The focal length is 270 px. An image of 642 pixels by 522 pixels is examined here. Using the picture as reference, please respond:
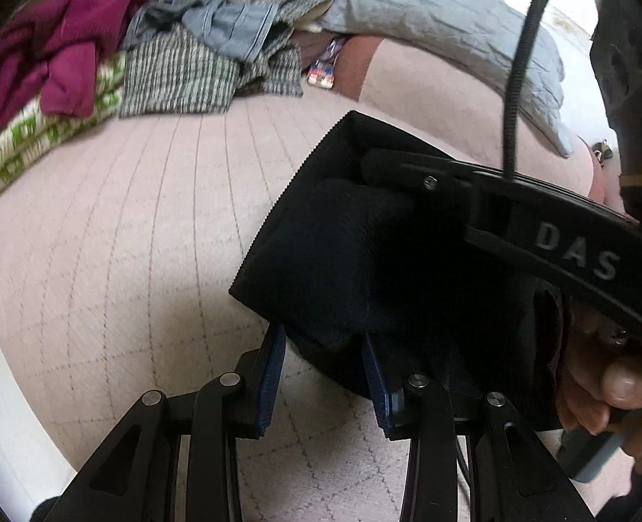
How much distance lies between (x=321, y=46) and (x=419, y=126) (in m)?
0.297

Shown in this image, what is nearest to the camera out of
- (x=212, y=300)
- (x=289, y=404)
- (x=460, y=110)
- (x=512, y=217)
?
(x=512, y=217)

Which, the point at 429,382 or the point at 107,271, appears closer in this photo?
the point at 429,382

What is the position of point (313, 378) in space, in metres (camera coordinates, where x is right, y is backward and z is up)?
(-0.004, -0.132, -0.062)

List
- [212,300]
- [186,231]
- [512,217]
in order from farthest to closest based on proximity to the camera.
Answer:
[186,231] → [212,300] → [512,217]

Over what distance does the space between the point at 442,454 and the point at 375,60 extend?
2.129 feet

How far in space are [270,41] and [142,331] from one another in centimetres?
50.4

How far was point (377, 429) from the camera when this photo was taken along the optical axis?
11.9 cm

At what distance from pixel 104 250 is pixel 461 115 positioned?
2.058 feet

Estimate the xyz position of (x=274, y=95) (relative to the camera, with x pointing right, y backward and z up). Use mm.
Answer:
(-83, -411, 301)

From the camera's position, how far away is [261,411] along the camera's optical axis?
0.217 feet

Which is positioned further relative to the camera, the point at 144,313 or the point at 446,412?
the point at 144,313

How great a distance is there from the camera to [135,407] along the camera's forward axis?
0.056 meters

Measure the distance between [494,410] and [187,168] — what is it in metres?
0.281

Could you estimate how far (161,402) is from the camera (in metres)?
0.061

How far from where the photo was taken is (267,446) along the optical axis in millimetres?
103

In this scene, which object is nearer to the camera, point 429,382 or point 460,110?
point 429,382

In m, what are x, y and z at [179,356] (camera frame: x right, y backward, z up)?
(-0.075, -0.121, -0.050)

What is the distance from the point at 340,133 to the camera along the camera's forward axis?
10.7 cm

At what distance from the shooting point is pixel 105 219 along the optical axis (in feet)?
0.535

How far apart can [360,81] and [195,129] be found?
1.323 ft

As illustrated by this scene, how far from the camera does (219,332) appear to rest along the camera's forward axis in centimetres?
13.5

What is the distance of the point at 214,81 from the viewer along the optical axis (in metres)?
0.298
